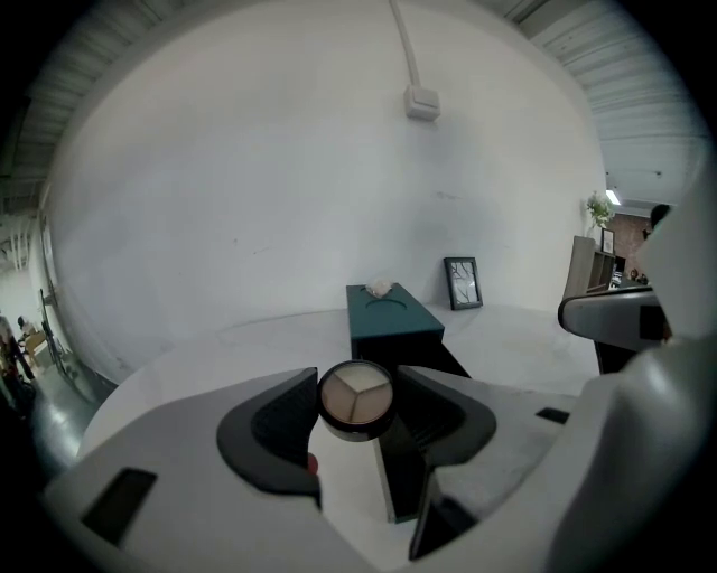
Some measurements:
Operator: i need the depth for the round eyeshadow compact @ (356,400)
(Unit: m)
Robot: 0.085 meters
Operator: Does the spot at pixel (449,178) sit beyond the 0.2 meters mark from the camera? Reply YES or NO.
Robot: YES
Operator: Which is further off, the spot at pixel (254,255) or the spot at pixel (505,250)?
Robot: the spot at pixel (505,250)
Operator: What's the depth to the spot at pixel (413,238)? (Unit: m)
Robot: 0.440 meters
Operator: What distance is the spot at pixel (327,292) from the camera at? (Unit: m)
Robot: 0.458 meters
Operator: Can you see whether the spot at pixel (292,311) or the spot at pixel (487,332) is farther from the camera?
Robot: the spot at pixel (292,311)
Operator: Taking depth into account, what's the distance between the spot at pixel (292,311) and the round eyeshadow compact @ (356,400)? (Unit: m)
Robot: 0.420 meters
